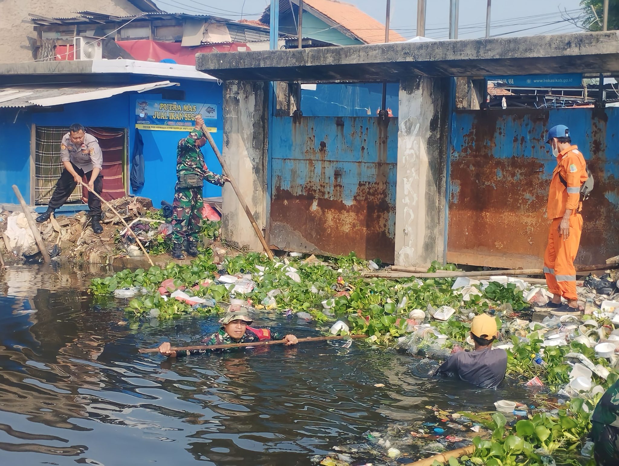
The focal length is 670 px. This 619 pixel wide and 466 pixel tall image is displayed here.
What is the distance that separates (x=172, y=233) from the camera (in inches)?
456

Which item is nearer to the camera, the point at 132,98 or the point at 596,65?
the point at 596,65

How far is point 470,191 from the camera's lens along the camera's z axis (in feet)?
31.6

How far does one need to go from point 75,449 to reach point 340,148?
274 inches

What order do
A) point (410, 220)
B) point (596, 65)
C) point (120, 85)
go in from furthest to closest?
1. point (120, 85)
2. point (410, 220)
3. point (596, 65)

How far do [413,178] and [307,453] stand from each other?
5569 millimetres

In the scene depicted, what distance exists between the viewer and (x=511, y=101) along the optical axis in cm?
1650

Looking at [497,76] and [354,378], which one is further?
[497,76]

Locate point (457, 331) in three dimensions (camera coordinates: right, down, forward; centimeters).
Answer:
(157, 104, 714)

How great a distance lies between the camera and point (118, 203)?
13180 mm

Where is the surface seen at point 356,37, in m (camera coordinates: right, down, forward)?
(1.91, -7.89, 27.16)

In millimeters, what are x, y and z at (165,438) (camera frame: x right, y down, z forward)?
(-1027, 1471, 4816)

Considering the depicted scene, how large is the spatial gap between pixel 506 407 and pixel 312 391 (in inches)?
64.3

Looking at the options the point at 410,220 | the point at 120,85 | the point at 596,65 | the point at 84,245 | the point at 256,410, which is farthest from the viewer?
the point at 120,85

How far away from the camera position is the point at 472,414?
5.23 m

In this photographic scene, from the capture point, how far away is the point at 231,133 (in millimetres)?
11250

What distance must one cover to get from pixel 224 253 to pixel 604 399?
315 inches

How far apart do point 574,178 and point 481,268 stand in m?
2.71

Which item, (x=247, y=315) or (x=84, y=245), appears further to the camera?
(x=84, y=245)

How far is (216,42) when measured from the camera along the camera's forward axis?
24453 mm

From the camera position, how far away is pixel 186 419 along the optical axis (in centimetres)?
518

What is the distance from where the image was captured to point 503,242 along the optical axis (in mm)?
9438

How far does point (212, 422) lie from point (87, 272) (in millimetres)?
6802
